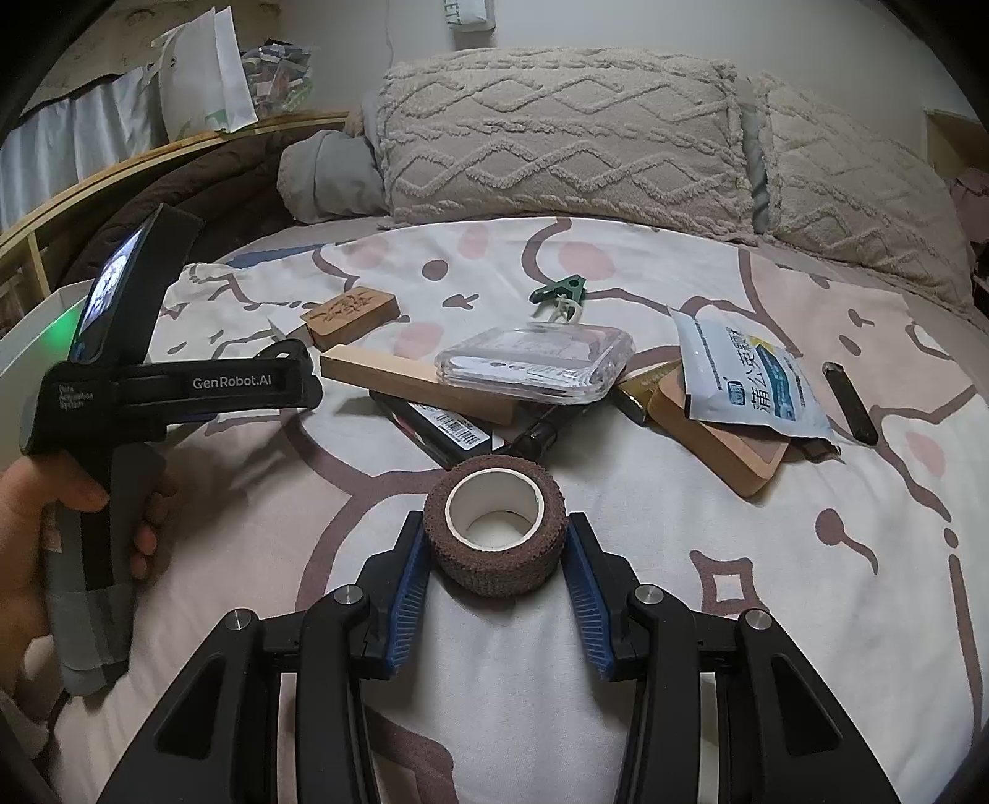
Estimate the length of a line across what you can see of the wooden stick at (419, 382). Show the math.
True span ≈ 1.9 cm
Opposite edges: (415, 402), (425, 362)
Span in the image = √((425 − 415)² + (402 − 362)²) = 41 px
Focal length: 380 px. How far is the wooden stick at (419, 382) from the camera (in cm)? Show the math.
Depth = focal length × true span / span in the image = 380 × 1.9 / 41 = 17.6 cm
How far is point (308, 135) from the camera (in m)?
0.684
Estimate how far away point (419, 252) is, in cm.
31.9
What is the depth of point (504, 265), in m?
0.290
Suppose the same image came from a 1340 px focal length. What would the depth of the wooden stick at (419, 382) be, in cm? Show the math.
Depth = focal length × true span / span in the image = 1340 × 1.9 / 41 = 62.1 cm
